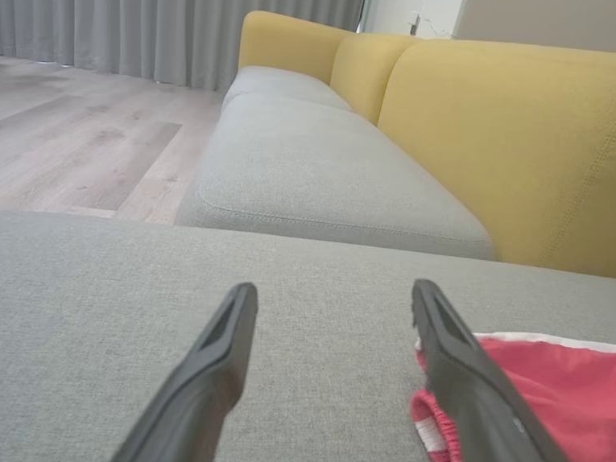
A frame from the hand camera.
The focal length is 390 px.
i need the depth for the point at (6,41) Answer: 3.29 m.
is the point at (191,59) closer than 2 m to the camera Answer: No.
Camera distance of the point at (96,214)? Answer: 1.20 m.
